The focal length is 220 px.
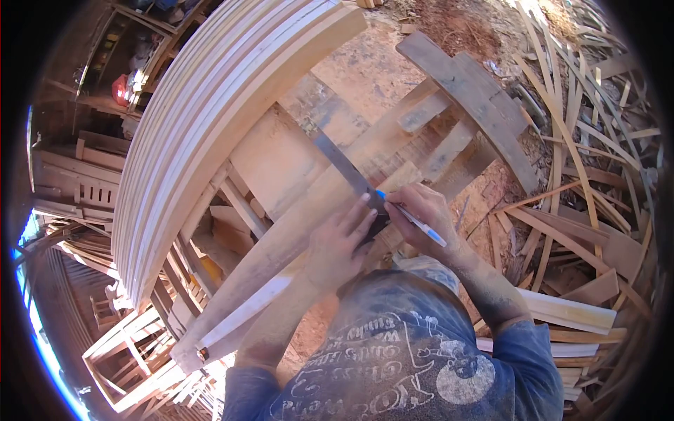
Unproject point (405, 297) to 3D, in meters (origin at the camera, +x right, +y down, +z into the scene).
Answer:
(0.104, 0.134, 0.332)

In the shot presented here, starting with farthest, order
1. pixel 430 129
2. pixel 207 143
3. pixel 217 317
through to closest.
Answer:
pixel 217 317 → pixel 207 143 → pixel 430 129

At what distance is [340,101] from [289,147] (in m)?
0.178

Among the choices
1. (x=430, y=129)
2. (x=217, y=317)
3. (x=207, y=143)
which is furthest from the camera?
(x=217, y=317)

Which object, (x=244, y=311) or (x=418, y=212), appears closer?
(x=418, y=212)

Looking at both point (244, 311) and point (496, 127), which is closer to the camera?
point (496, 127)

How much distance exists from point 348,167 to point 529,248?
1.301 metres

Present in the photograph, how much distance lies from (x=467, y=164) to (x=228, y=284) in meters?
0.758

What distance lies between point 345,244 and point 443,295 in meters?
0.213

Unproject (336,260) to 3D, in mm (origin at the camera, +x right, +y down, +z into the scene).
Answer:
(-11, 70, 346)

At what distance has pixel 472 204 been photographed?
1.129m

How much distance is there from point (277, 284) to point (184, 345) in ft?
3.759

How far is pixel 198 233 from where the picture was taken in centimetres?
97.2

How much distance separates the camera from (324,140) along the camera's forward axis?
14.38 inches

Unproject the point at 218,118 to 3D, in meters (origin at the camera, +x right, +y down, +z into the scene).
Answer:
(-0.315, -0.249, 0.435)

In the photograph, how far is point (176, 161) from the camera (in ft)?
1.635

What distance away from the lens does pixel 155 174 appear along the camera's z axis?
551mm

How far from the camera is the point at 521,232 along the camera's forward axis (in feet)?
3.258

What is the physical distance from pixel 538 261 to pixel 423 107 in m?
1.334

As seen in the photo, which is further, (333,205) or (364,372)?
(333,205)

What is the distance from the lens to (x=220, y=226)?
1.026m

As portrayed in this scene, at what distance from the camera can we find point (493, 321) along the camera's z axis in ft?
0.935

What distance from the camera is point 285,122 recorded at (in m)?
0.524
